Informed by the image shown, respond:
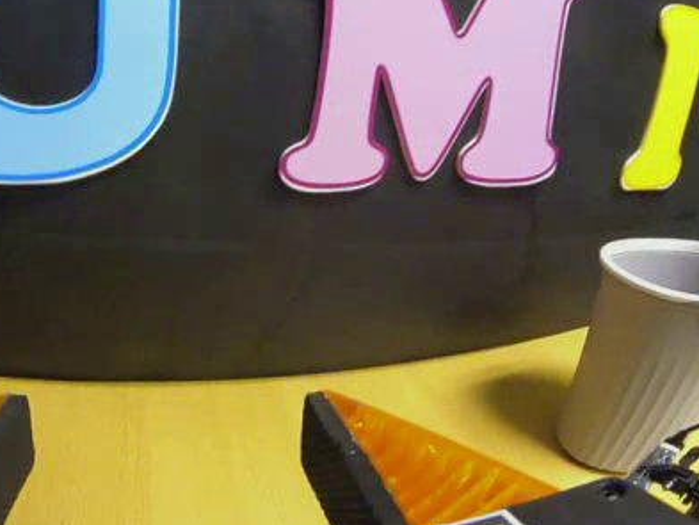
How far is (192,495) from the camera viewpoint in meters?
0.510

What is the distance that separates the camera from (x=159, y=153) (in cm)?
49.6

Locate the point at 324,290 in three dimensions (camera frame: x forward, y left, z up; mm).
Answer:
(650, 27, -37)

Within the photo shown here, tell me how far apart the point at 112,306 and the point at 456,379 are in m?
0.464

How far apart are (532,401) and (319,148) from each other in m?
0.487

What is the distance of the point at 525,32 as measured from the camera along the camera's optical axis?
57.6 cm

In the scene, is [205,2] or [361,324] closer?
[205,2]

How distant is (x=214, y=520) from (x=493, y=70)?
1.915ft

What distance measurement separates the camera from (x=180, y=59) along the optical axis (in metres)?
0.460

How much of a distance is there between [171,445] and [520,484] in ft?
1.775

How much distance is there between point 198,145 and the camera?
0.506 metres

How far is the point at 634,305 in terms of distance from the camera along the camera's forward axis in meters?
0.509

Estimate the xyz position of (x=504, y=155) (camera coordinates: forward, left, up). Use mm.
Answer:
(638, -184, 129)

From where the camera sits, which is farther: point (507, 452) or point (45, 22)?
point (507, 452)

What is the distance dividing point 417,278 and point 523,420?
262mm

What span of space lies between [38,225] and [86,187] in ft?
0.220

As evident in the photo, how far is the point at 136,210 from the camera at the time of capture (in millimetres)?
517

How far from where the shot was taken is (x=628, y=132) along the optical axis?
709 millimetres

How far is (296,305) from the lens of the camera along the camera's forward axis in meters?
0.647

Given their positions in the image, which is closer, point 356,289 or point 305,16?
point 305,16

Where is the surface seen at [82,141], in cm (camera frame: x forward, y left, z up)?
(45.2, 23.5, 11.9)
